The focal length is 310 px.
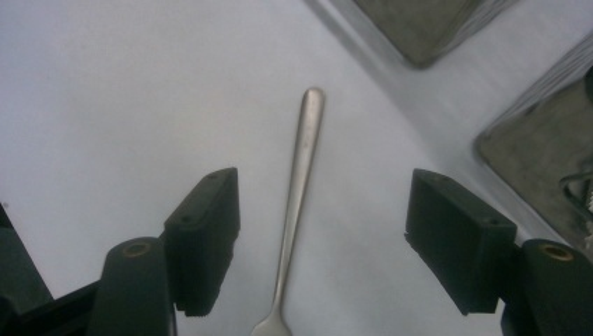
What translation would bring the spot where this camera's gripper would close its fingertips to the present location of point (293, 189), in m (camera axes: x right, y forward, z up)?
(-0.011, 0.060, -0.006)

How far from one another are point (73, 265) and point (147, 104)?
0.332ft

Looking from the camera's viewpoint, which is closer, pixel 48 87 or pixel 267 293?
pixel 267 293

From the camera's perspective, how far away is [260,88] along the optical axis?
0.610ft

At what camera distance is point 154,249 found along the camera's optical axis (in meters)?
0.06

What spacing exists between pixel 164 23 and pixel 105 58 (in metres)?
0.04

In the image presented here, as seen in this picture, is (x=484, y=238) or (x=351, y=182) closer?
(x=484, y=238)

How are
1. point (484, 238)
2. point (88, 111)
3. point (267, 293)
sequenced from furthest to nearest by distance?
1. point (88, 111)
2. point (267, 293)
3. point (484, 238)

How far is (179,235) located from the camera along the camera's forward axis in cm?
6.7

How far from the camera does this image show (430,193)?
88 millimetres

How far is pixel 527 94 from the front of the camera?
178 mm

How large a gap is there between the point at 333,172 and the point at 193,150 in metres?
0.08

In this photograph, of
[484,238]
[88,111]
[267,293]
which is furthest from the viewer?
[88,111]

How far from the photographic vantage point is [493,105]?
18.0cm

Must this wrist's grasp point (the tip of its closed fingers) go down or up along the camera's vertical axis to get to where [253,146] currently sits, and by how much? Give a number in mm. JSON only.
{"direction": "up", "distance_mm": 19}

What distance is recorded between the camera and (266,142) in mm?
180

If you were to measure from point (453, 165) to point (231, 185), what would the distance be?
0.444 feet

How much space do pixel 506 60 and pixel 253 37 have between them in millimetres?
157

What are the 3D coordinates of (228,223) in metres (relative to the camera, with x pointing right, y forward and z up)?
(-0.020, 0.091, -0.016)

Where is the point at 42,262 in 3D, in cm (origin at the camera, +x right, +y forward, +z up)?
(-14.3, 17.1, -5.3)

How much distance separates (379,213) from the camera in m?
0.17

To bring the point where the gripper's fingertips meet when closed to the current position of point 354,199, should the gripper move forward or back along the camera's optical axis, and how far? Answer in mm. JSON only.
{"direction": "forward", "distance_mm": 60}

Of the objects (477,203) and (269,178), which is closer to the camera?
(477,203)

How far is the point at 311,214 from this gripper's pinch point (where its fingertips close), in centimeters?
6.2

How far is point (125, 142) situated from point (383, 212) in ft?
0.52

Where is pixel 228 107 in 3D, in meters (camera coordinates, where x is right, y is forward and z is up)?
(-0.041, 0.184, 0.037)

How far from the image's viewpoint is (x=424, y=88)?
0.18 metres
